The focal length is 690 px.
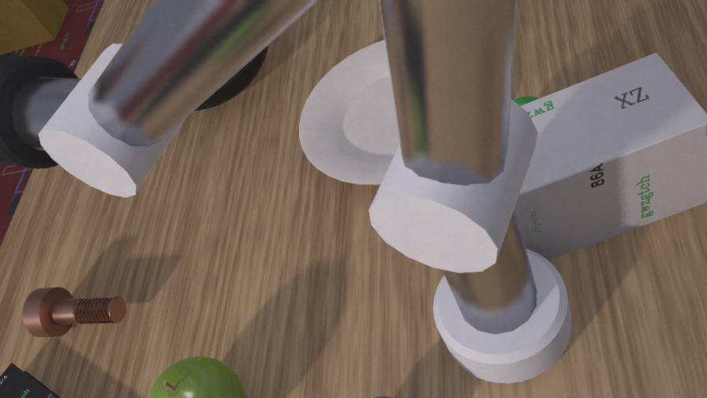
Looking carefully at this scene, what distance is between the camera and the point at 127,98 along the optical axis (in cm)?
32.4

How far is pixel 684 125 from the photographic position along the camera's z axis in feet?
1.249

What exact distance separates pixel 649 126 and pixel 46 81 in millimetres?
349

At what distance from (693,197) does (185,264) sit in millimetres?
367

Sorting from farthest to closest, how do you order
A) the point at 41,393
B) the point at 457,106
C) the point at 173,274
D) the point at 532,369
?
the point at 173,274 → the point at 41,393 → the point at 532,369 → the point at 457,106

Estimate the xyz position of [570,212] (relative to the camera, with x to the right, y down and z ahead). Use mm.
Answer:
(128, 8, 411)

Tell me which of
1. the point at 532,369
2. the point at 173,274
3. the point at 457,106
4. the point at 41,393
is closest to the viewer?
the point at 457,106

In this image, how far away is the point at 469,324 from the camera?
398 mm

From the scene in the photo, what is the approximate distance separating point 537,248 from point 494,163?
0.168 metres

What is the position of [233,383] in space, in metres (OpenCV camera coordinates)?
(-0.073, 0.112, 0.424)

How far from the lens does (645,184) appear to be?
1.332 feet

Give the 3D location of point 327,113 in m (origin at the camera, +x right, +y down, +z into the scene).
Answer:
(-0.022, -0.072, 0.584)

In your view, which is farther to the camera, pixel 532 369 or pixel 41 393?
pixel 41 393

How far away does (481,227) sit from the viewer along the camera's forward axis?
0.919ft

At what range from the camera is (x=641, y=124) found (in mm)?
390

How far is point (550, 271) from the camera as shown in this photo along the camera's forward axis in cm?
40.2

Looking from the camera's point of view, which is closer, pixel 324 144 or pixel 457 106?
pixel 457 106

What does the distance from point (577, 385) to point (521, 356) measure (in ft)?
0.138

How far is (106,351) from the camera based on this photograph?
522 millimetres

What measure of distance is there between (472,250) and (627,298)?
16.4 cm

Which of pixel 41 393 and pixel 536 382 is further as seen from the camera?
pixel 41 393

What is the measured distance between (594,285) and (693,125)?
0.362ft

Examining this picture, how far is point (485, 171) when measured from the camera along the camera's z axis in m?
0.280
